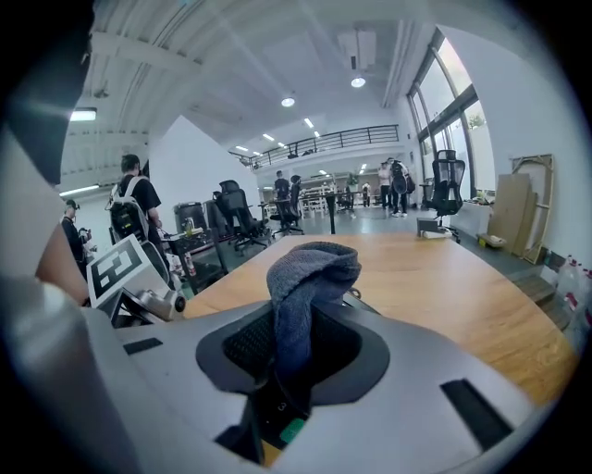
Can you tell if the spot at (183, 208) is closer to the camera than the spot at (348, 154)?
Yes.
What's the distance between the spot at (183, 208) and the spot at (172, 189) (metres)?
0.5 m.
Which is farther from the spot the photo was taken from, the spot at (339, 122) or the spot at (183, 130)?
The spot at (339, 122).
